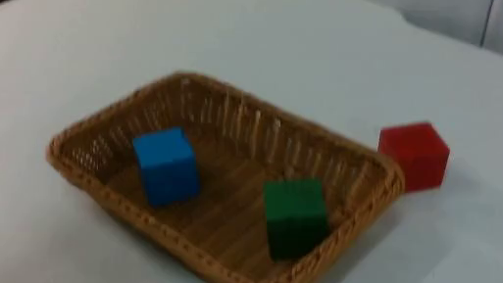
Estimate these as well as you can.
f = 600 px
(1) If the arm carries something sideways from the green cube at pixel x=297, y=226 to the blue cube at pixel x=167, y=161, which direction does it move across the picture, right or left?
Solution: Left.
(2) To get the green cube at pixel x=297, y=226 sliding toward the red cube at pixel x=415, y=145, which side of it do I hit, right or left, camera view?
Solution: Left.
(3) If the red cube at pixel x=415, y=145 were in the middle of the frame, which direction, left or right, would the camera turn to put the blue cube at pixel x=167, y=161 there instead?
Solution: Left.
(4) If the picture were mirrored top-to-bottom, would the blue cube at pixel x=167, y=161 then sit nearer the top edge than the green cube at pixel x=297, y=226?
Solution: No.
